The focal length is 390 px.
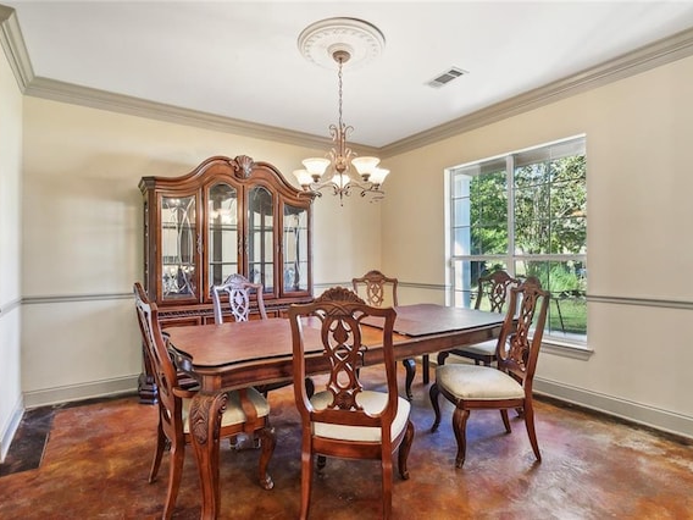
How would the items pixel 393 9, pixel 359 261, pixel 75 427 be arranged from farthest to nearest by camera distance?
1. pixel 359 261
2. pixel 75 427
3. pixel 393 9

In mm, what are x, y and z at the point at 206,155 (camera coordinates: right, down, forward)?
(-1405, -1048, 3865)

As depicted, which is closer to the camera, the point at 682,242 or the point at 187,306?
the point at 682,242

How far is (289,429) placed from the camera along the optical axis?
107 inches

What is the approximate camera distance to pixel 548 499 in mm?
1936

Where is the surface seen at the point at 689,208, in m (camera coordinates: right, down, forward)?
(2.25, -0.34, 2.56)

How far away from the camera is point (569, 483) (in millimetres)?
2062

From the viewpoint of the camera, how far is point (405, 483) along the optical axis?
6.78ft

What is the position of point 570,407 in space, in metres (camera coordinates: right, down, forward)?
(1.79, 1.18, 3.10)

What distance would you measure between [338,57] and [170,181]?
5.66 ft

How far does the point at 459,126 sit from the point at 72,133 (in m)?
3.60

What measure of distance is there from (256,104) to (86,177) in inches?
63.3

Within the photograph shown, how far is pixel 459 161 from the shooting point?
411 centimetres

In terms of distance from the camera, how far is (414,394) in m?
3.39

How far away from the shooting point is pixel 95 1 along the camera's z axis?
214 centimetres

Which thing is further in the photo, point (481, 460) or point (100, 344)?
point (100, 344)

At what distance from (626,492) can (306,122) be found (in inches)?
151

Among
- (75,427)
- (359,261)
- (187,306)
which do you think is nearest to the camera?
(75,427)

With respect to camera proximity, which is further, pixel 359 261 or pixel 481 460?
pixel 359 261

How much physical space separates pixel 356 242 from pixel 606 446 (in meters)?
3.27

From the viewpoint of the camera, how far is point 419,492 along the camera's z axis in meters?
1.99

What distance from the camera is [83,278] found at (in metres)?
3.27

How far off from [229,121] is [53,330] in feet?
8.09
